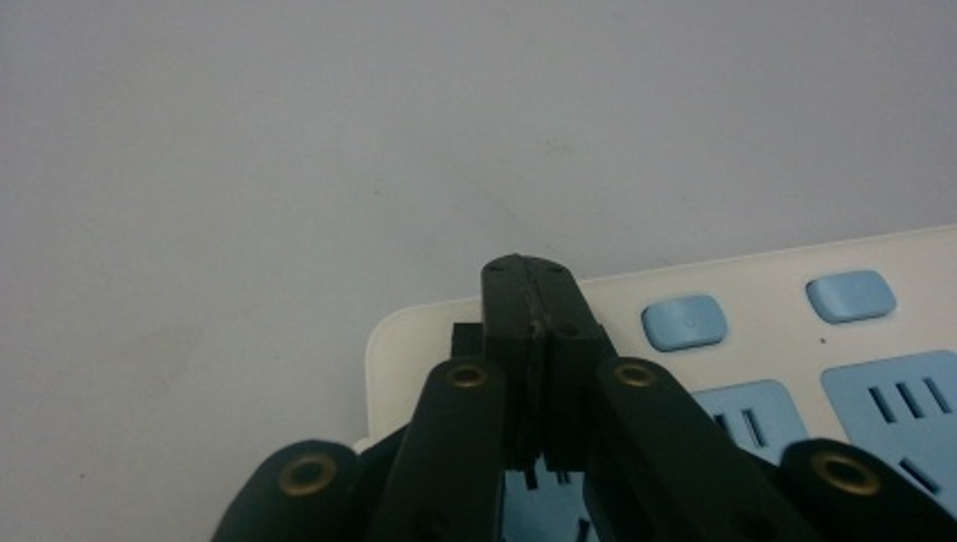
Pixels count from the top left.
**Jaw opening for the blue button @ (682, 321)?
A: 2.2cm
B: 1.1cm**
B

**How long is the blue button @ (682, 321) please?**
1.8cm

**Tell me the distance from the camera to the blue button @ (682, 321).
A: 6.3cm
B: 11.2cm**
B

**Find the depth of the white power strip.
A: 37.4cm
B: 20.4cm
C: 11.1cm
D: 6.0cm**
C

